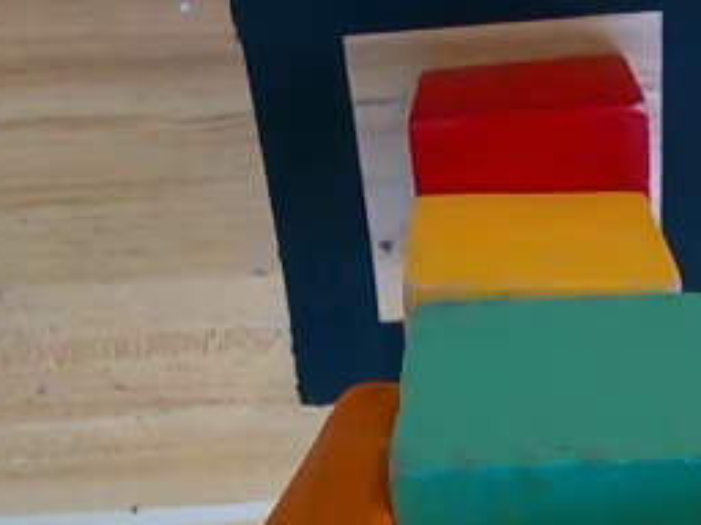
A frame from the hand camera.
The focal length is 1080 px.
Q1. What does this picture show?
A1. It shows a close-up view of colored blocks over a wooden surface marked with a dark outline.

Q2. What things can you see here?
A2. Red, yellow and green blocks, a dark border, a wooden surface and an orange part.

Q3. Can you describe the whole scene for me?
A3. A green block, a yellow block and a red block are lined up over a light wooden surface, with the green one closest to the camera. A dark border frames a patch of the wood around the red block. An orange part, probably a gripper finger, pokes in at the bottom edge.

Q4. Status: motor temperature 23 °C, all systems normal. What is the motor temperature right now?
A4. The motor temperature is 23 °C.

Q5. Depth to the green cube at (x=590, y=433), please. Measure in centimeters.
A5. 11.1 cm

